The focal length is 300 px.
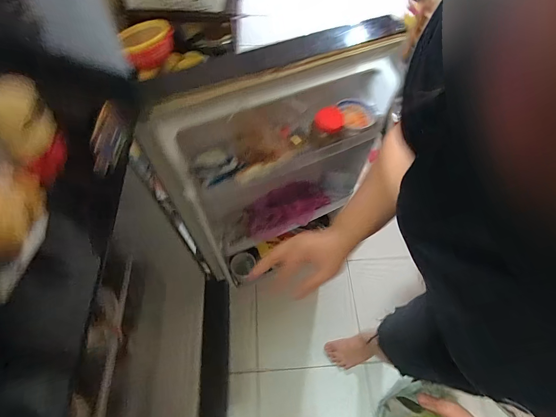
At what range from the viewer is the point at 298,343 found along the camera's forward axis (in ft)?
3.890

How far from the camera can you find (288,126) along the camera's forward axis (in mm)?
581

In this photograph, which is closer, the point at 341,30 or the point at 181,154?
the point at 181,154

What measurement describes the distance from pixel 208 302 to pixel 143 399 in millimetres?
388

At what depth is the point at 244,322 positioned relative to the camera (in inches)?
49.65

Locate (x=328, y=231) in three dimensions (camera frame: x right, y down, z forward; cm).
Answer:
(7.7, 3.5, 45.5)

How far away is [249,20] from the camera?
8.009 feet

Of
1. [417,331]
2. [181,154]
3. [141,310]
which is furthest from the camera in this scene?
[141,310]

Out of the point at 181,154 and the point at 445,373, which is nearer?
the point at 181,154

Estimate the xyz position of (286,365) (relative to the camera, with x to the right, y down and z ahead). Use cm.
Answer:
(3.4, 59.8, 114.1)

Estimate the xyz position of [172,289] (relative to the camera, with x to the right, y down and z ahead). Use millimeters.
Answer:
(-421, 325, 1211)

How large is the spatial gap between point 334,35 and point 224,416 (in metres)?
1.164

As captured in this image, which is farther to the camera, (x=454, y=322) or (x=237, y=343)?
(x=237, y=343)

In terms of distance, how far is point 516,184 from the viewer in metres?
0.275

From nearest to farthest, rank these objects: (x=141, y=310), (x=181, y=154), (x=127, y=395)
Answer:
(x=181, y=154), (x=127, y=395), (x=141, y=310)

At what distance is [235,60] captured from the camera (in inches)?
19.97

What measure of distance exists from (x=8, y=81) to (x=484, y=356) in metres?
0.404

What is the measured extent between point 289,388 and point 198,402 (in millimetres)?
329

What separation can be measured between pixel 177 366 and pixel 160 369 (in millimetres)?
60

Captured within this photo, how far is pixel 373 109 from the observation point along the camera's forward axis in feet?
2.057

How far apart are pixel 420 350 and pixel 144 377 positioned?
900 millimetres

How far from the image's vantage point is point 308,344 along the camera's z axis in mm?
1175

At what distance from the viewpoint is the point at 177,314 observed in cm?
120.1
